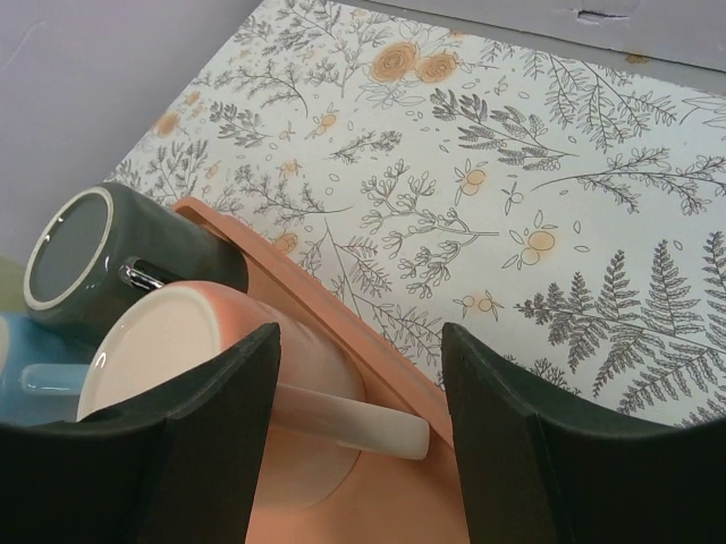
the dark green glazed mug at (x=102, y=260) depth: 0.21 metres
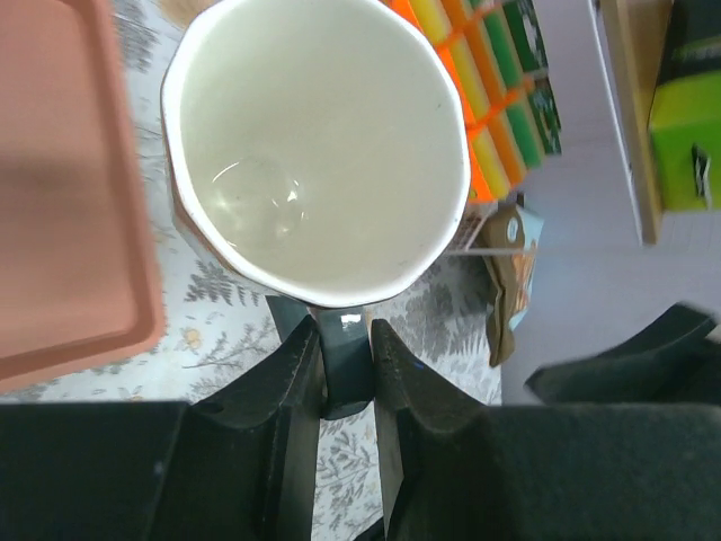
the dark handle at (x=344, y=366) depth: 0.12 metres
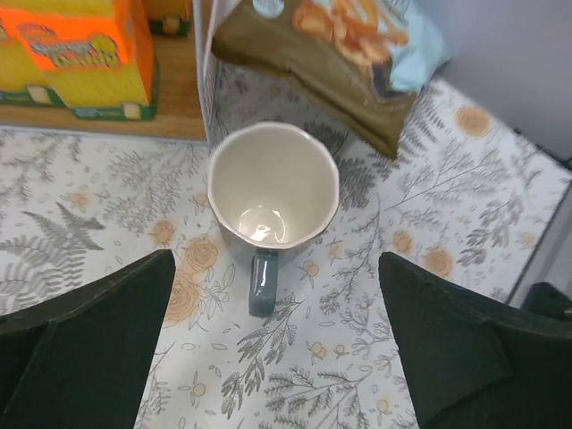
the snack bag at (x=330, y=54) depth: 0.27 metres
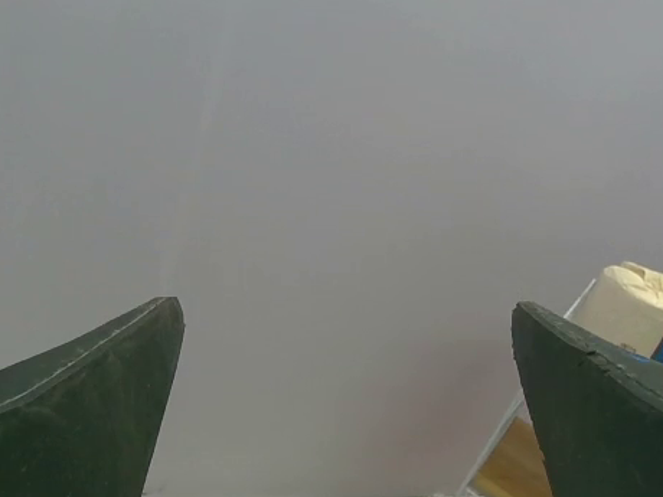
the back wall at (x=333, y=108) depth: 0.62 metres
